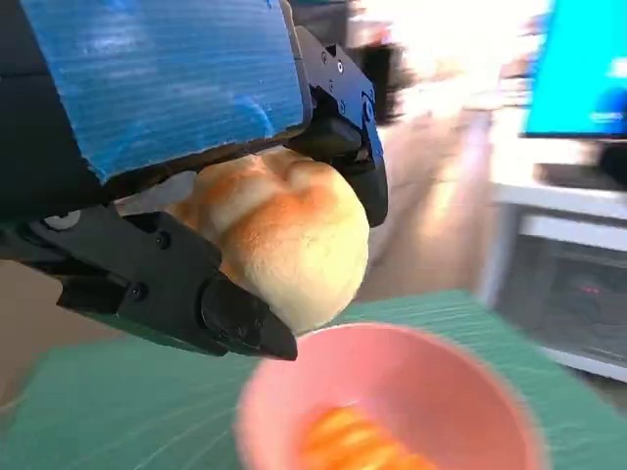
Prompt: Distance of the bread near 279,234 from camera < 20 cm? (Y/N)
Response: Y.

Prompt: What distance is there between the spot at pixel 232,405 and the bread near 279,234? In cm, please. Number only.
Response: 32.6

Prompt: Which lies at the greater depth: the spot at pixel 232,405 or the spot at pixel 496,386?
Response: spot at pixel 232,405

Prompt: Estimate depth: the spot at pixel 24,389. In cm, please. Number only.
Response: 39.5

Prompt: Let me know how far beyond the spot at pixel 428,446 the spot at pixel 446,310 sits along the viewing direction. In cm, please. Number only.
Response: 24.6

Prompt: The spot at pixel 74,443 and the spot at pixel 33,391: how much farther off is the second one? In cm, please. Number only.
Response: 5.5

Prompt: Estimate, in the real 3D scene, the distance from the spot at pixel 74,443 to the spot at pixel 446,310. In cm, please. Number only.
Response: 47.4

